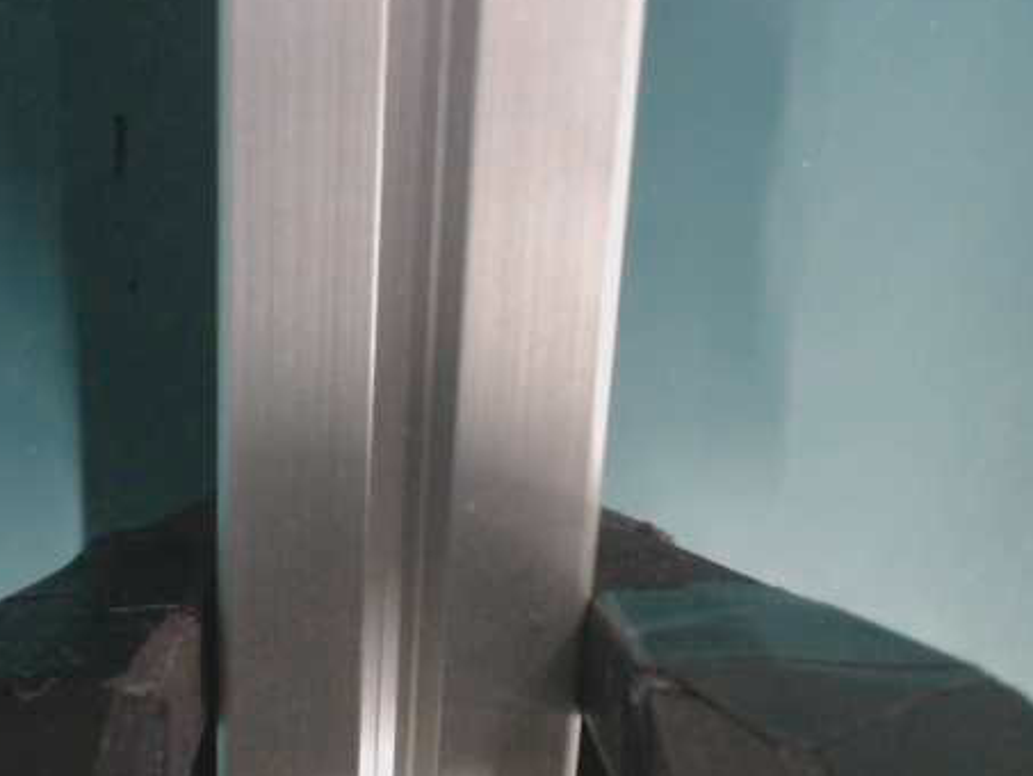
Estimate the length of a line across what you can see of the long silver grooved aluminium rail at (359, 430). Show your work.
Physical size ≈ 2.8 cm
Edges: (222, 430), (603, 430)
Size in pixels = 603 - 222 = 381 px
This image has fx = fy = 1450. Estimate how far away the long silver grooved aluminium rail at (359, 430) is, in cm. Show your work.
Depth = focal length × physical size / size in pixels = 1450 × 2.8 / 381 = 10.7 cm
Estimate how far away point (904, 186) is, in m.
0.148
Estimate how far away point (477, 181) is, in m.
0.103
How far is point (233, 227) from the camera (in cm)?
10.3
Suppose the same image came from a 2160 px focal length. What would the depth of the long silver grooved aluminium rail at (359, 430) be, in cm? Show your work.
Depth = focal length × physical size / size in pixels = 2160 × 2.8 / 381 = 15.9 cm
